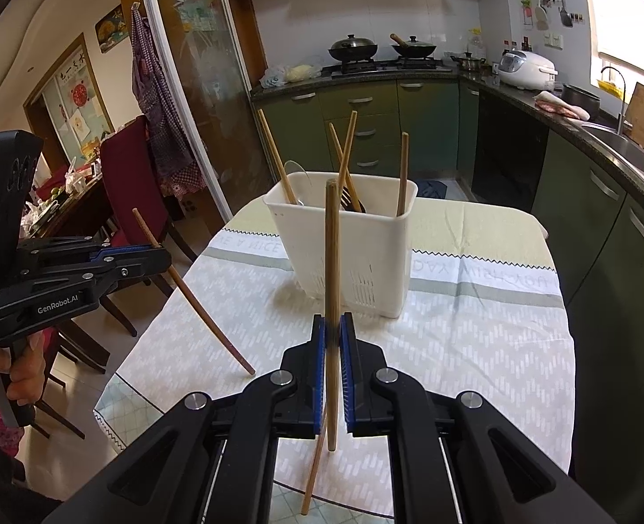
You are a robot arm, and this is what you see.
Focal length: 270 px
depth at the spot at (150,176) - 43.6 inches
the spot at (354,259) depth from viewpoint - 10.4 inches
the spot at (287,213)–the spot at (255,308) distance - 6.8 inches
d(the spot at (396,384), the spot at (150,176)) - 56.1 inches
